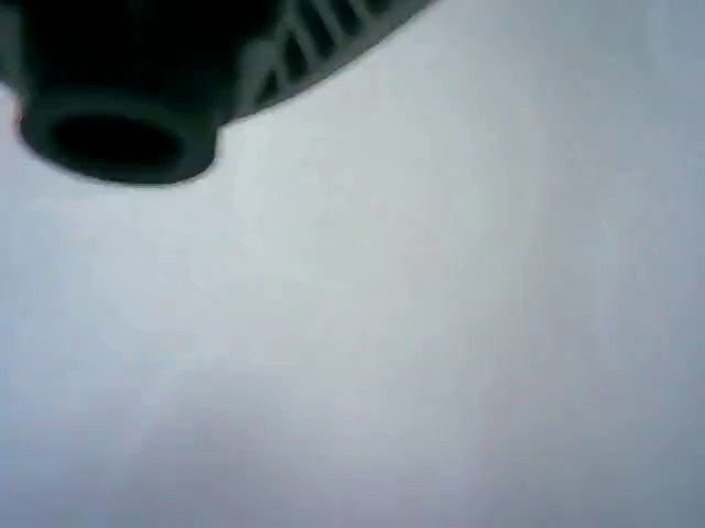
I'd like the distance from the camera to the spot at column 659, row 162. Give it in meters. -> 0.188
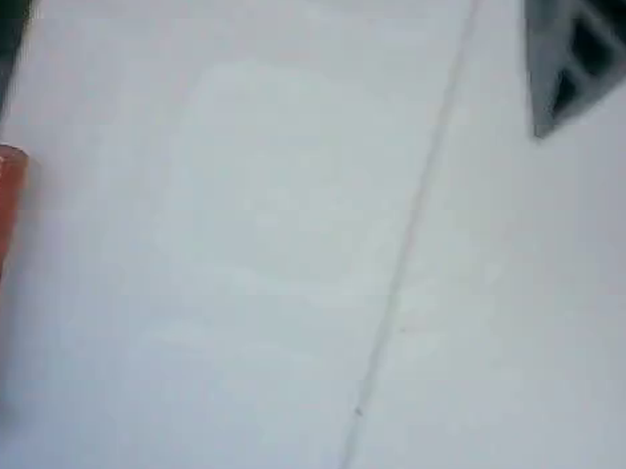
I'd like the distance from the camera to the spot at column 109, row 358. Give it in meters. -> 0.269
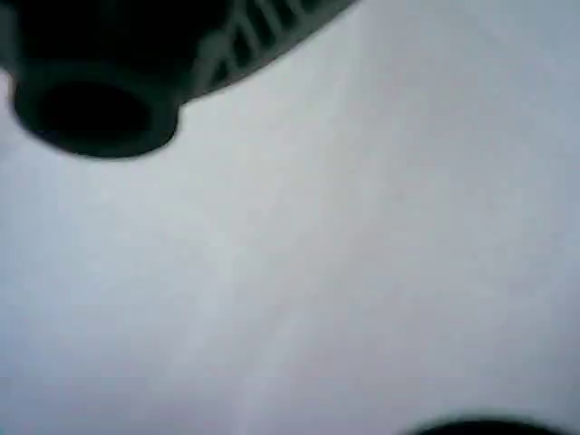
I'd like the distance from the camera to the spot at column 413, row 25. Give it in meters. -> 0.185
